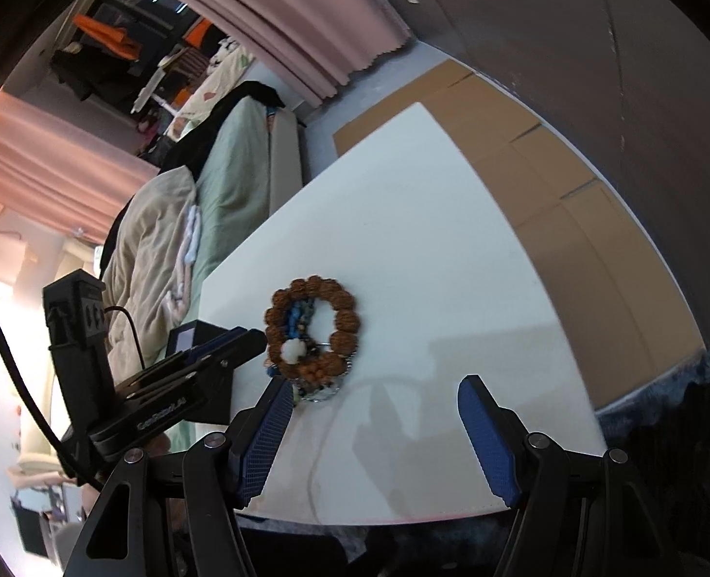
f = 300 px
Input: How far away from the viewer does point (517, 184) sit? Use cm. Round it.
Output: 65 cm.
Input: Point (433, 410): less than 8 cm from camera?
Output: Nope.
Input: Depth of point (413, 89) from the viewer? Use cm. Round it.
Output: 107 cm.
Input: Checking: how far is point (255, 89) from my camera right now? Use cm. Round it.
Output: 110 cm.
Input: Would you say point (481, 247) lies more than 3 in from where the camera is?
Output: Yep.
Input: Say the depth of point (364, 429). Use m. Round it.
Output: 0.19 m.
